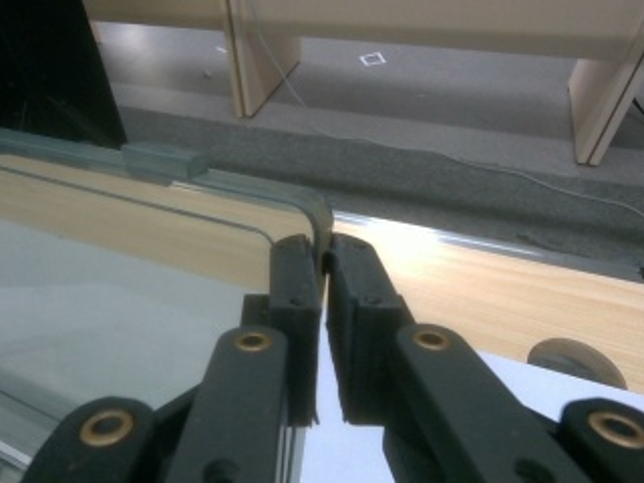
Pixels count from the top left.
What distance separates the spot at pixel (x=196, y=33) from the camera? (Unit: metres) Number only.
2.333
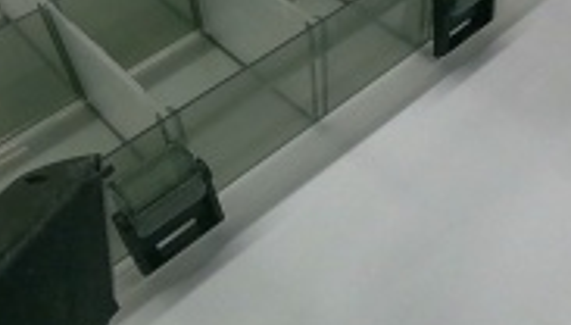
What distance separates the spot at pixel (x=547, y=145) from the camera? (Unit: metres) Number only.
0.205
